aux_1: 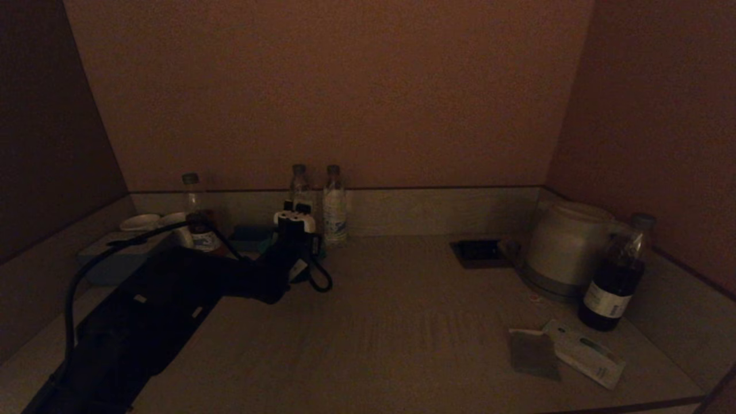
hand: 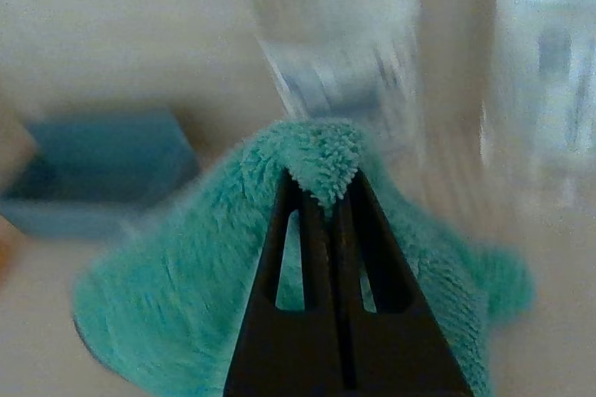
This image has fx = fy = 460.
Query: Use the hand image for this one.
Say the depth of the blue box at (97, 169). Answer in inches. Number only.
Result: 11.0
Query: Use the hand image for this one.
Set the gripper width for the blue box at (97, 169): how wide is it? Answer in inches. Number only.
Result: 2.6
